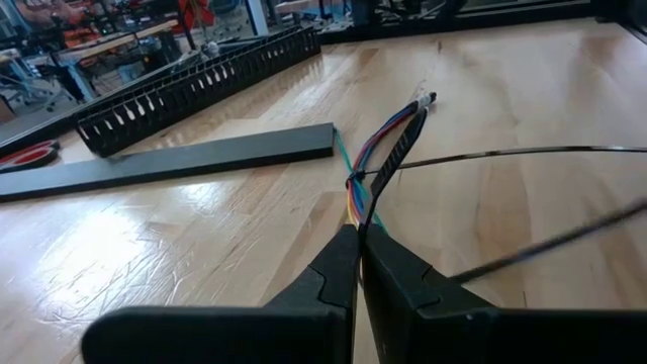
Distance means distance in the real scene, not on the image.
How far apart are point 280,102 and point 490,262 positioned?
0.33 meters

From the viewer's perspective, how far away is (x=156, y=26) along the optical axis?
3.47 m

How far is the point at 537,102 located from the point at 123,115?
44.4cm

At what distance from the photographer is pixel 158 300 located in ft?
0.61

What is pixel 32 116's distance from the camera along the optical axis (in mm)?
3416

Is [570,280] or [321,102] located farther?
[321,102]

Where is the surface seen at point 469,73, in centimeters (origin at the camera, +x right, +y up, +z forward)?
(16.9, 13.1, 38.3)

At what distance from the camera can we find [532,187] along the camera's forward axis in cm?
20.6

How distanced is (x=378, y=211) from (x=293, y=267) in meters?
0.07

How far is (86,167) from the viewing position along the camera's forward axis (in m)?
0.34

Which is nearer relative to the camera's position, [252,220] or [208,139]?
[252,220]

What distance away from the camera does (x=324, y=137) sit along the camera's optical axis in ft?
0.97

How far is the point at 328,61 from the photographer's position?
0.54 m

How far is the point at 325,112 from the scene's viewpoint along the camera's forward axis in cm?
36.5

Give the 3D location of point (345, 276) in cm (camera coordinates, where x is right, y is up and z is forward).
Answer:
(0.4, -1.9, 7.0)

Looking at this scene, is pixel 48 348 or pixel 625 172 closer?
pixel 48 348

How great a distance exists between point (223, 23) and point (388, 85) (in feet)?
15.41

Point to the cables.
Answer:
[365,150]

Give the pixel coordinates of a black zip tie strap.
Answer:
(505, 153)
